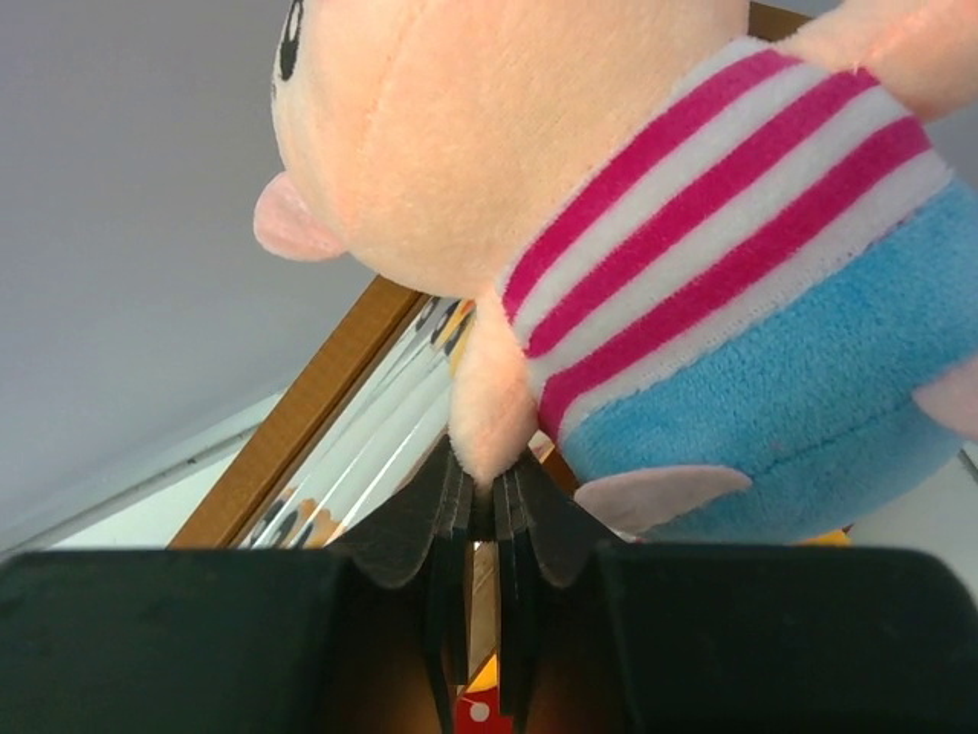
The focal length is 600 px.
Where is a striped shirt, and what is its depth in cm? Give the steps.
Pixel: (775, 167)
Edges: (630, 141), (762, 317)
Size in pixels = sqrt((762 - 630)^2 + (317 - 141)^2) = 220 px
Physical size ≈ 3.4 cm
Distance from the camera = focal length * physical size / size in pixels = 600 * 3.4 / 220 = 9.3 cm
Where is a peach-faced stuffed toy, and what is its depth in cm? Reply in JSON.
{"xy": [705, 228], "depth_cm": 9.0}
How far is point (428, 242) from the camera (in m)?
0.107
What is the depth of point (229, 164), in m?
0.332
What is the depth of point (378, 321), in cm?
19.6
